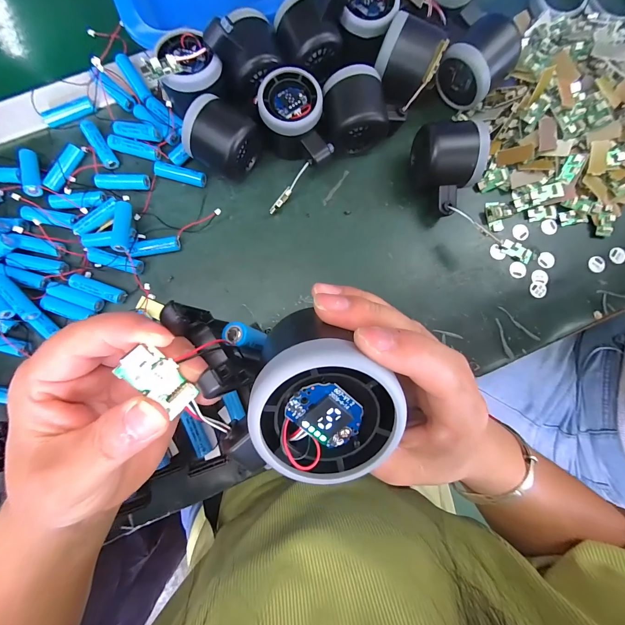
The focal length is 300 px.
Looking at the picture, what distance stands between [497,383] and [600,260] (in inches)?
9.31

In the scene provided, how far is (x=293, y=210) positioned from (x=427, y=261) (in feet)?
0.49

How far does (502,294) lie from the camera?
12.23 inches

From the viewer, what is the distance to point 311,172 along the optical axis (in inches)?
12.45

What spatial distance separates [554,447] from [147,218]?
65.2 cm

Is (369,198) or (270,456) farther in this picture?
(369,198)

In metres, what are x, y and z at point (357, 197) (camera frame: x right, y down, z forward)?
(0.047, -0.122, 0.317)

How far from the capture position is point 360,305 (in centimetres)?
11.9

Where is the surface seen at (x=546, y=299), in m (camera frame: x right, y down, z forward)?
(0.240, -0.014, 0.312)

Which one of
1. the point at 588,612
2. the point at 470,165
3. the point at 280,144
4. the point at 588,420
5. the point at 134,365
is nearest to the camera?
the point at 134,365

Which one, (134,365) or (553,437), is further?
(553,437)

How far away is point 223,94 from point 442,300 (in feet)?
0.96

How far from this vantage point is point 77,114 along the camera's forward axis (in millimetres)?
302

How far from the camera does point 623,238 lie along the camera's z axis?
1.040 feet

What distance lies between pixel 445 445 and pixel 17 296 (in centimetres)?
36.9

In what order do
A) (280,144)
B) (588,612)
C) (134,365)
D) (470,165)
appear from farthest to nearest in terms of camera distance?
(280,144), (470,165), (588,612), (134,365)

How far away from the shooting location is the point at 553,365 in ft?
1.51

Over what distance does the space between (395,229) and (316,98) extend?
0.14m

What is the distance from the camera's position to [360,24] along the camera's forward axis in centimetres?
27.2

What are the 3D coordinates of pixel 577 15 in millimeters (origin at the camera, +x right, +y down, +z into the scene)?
(283, -318, 320)

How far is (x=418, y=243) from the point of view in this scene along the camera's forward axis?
1.031 ft

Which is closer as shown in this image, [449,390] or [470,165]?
[449,390]

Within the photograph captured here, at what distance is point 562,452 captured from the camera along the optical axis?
47.5 cm
